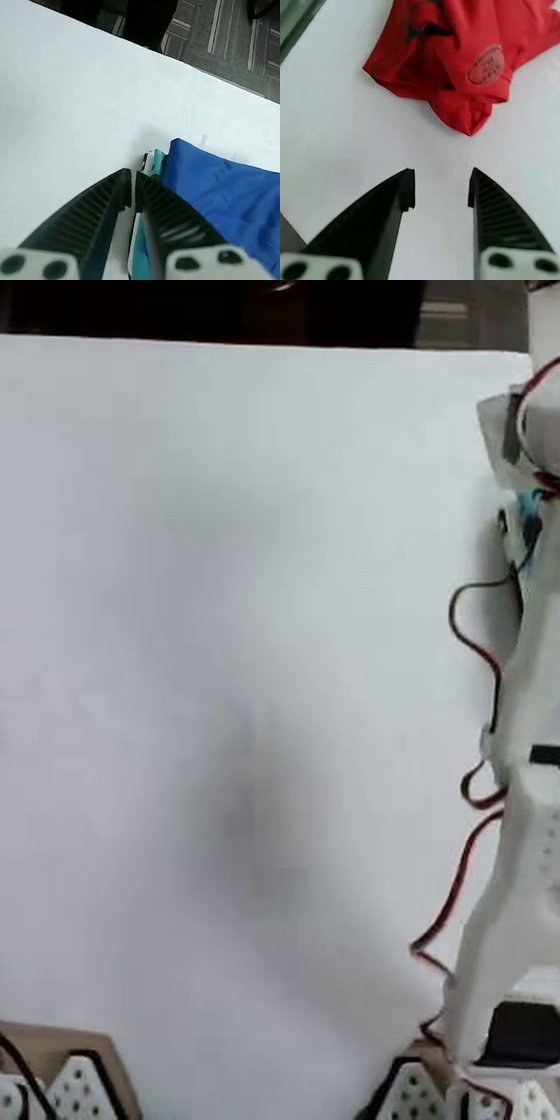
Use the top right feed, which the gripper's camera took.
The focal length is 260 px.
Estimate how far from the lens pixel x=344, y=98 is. Estimated at 11 inches.
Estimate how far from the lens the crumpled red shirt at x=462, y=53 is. Estimated at 7 inches.
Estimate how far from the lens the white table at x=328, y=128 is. Estimated at 12 inches.
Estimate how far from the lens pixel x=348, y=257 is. Estimated at 3 inches.
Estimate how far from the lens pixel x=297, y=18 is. Estimated at 13 inches.
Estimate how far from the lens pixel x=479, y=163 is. Estimated at 10 inches.
